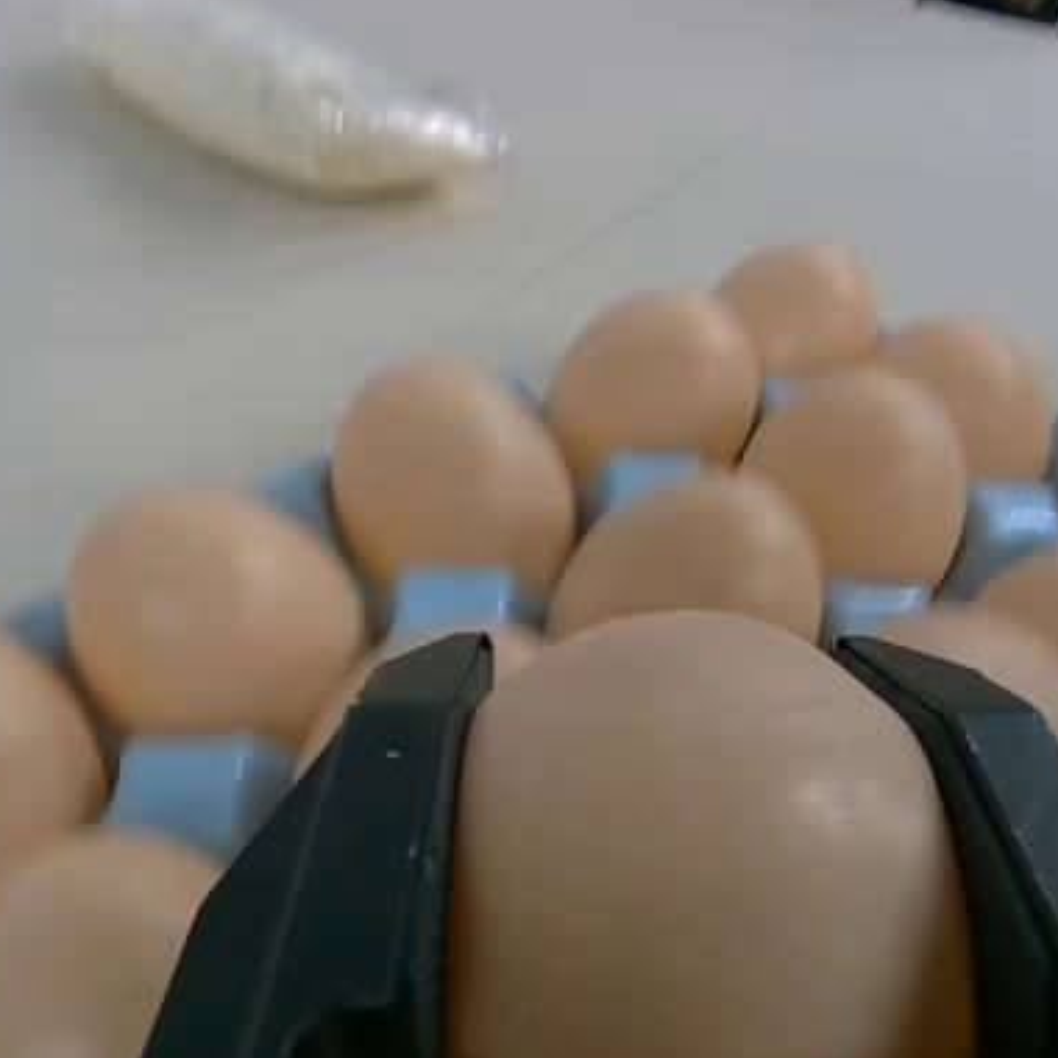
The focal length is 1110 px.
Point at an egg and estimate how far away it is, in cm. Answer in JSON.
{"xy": [714, 1034], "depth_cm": 6.4}
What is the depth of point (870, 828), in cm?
7.0
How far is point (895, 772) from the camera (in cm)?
7.4
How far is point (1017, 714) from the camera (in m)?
0.08
